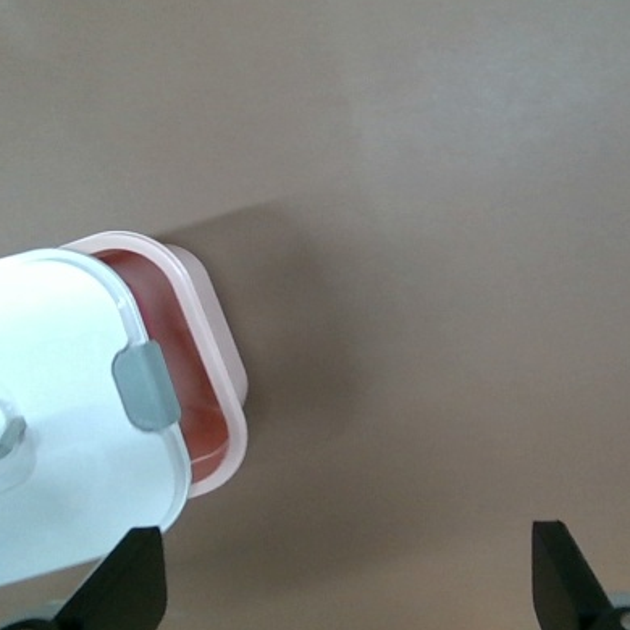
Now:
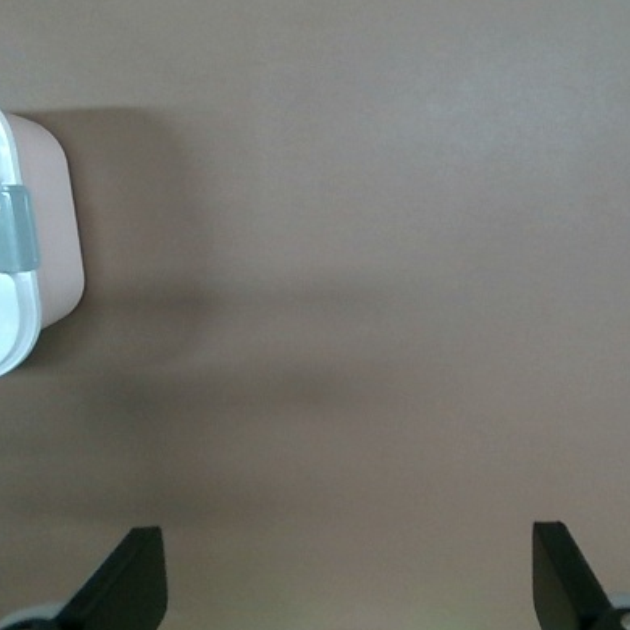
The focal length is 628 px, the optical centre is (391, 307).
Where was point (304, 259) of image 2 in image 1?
[444, 304]
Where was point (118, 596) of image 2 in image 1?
on the gripper
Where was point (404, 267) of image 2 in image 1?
[539, 289]
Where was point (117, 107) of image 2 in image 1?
[242, 209]
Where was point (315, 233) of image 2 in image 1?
[450, 278]
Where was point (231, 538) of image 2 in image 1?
[429, 573]
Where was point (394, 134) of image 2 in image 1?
[505, 170]
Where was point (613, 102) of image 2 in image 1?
out of view
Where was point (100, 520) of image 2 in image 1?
[305, 585]
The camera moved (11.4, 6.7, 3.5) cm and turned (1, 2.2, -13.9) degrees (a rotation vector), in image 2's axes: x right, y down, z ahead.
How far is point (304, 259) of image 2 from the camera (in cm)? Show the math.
Match in image 1: (444, 304)
Lens distortion: small
Corrected for the turn = (444, 304) rotated by (-1, -2.2, 13.9) degrees = (418, 325)
Parallax in x = 418 − 304 = 114 px
Pixels from centre = 418 − 391 = 27 px
Depth = (focal length × move right − pixels from centre × move ahead) / parallax = (628 × 11.4 − 27 × 3.5) / 114 = (7159.2 − 94.5) / 114 = 7064.7 / 114 = 62.0 cm
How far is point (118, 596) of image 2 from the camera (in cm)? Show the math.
Match in image 1: it moves with the camera, so can't triangulate
Depth by eye ≈ 12.3 cm
